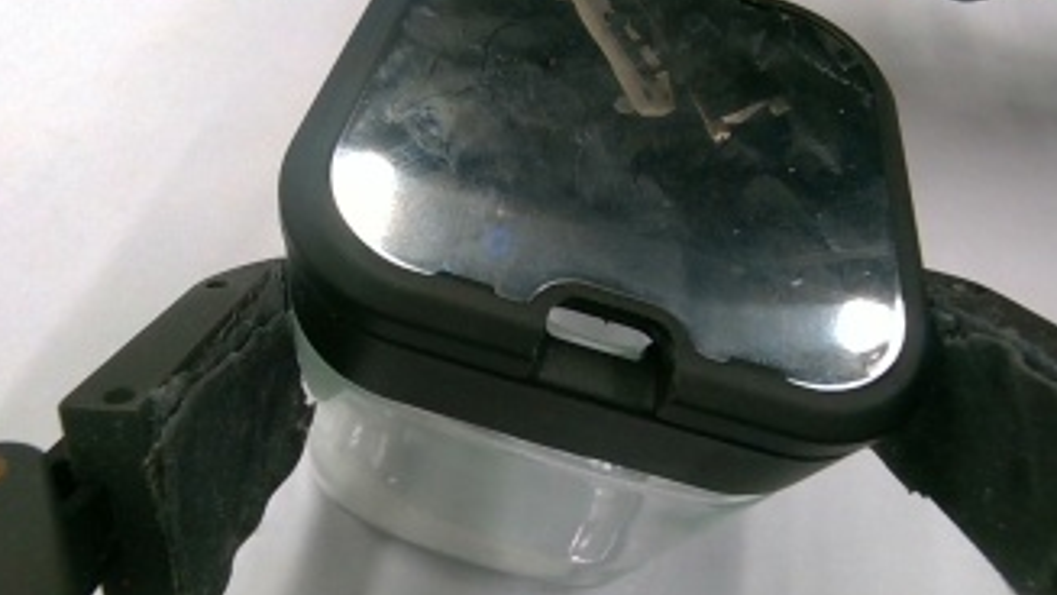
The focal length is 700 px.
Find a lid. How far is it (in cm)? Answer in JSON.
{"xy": [596, 173], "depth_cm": 8.1}
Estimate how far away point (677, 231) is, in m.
0.079
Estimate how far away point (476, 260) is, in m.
0.073
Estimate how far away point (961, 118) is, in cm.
25.3
